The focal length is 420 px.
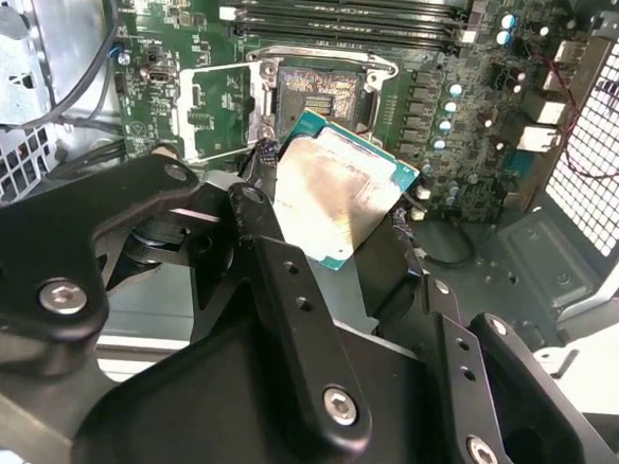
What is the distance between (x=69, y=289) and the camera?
0.061m

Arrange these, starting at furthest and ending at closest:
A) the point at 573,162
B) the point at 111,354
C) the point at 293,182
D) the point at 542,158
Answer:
the point at 542,158, the point at 573,162, the point at 111,354, the point at 293,182

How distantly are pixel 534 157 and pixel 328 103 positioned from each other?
0.512ft

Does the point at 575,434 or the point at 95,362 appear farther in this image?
the point at 575,434

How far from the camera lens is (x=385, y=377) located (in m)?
0.081

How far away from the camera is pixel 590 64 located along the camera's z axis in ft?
0.844

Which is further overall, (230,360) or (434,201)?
(434,201)

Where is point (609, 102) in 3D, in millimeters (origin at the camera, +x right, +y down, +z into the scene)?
(173, -75, 243)

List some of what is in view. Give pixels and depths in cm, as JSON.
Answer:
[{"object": "cpu cover", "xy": [216, 113], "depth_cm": 30.1}]

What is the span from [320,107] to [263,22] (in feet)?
0.221

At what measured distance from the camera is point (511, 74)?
0.927 feet

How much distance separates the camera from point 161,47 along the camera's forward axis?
0.273 metres

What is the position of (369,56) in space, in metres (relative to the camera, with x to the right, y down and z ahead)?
(0.040, -0.116, 0.277)

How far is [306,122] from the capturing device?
13.1cm

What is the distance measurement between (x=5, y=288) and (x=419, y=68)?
282 millimetres

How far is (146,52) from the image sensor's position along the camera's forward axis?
27.4 centimetres

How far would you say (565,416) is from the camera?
3.47 inches

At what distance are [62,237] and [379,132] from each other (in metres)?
0.270
